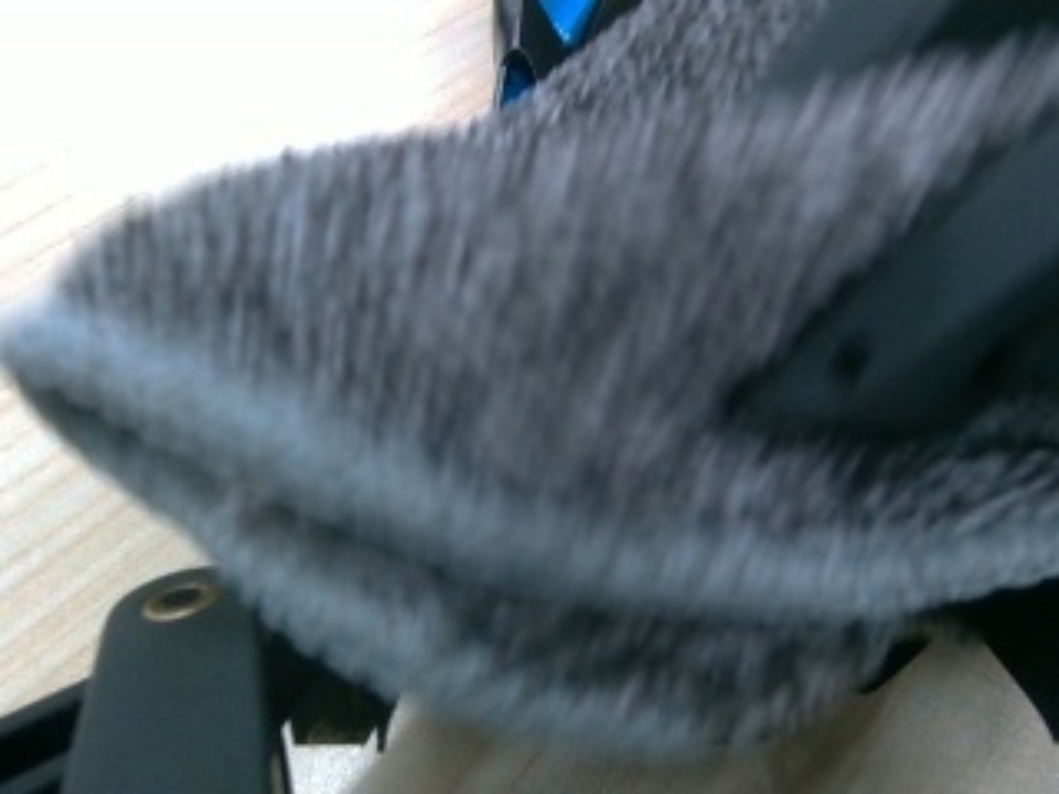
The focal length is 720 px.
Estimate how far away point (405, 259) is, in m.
0.05
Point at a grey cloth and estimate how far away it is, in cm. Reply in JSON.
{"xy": [392, 352], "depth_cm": 4.6}
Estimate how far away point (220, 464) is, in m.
0.05
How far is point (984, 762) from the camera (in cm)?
9.0
